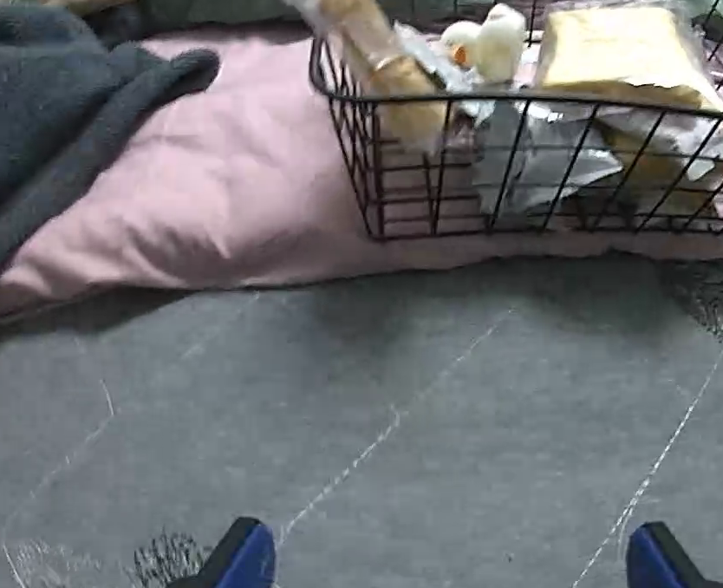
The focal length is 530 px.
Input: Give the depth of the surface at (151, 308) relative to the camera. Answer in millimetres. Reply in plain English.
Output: The camera is separated from the surface at (151, 308) by 293mm.
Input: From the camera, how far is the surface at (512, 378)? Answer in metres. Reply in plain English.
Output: Looking through the camera, the surface at (512, 378) is about 0.248m away.
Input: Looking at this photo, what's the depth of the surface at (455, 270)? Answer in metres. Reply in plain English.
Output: The camera is separated from the surface at (455, 270) by 0.291m.
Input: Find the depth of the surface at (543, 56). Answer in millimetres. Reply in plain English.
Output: Seen from the camera, the surface at (543, 56) lies at a depth of 272mm.
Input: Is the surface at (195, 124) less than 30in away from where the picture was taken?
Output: yes
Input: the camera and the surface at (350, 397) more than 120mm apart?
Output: yes
